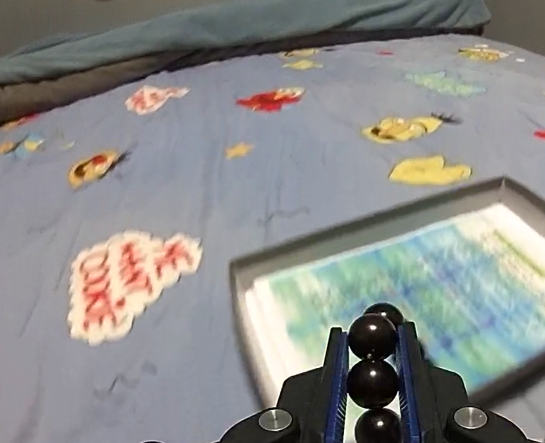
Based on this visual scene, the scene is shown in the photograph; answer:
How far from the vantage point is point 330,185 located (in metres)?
0.489

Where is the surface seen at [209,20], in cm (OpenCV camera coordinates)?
(-20.2, -55.3, 106.2)

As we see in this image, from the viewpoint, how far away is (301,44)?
110.1cm

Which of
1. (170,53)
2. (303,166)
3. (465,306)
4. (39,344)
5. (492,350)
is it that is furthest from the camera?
(170,53)

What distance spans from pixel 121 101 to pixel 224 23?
383 mm

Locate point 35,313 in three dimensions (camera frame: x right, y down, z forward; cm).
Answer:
(-25.5, 8.9, 37.8)

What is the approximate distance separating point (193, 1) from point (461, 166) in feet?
6.604

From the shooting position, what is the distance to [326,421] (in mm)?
76

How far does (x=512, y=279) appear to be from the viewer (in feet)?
1.027

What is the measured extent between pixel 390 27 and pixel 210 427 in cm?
115.9

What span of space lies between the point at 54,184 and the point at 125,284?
0.332 metres

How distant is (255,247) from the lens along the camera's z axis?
0.415 meters

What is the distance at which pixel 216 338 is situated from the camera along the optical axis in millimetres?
329

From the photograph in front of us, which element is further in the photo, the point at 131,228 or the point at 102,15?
the point at 102,15

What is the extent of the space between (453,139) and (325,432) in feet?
1.825

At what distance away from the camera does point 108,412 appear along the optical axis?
0.280 m

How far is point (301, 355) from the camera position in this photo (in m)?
0.299

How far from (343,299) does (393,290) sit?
4.3 cm

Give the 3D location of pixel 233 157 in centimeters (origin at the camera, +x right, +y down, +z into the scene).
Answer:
(-5.7, -9.1, 59.0)

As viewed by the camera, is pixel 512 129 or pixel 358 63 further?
pixel 358 63

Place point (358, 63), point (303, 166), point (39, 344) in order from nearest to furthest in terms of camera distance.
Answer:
point (39, 344) → point (303, 166) → point (358, 63)

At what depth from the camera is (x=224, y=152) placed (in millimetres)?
612

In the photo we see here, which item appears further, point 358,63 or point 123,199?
point 358,63
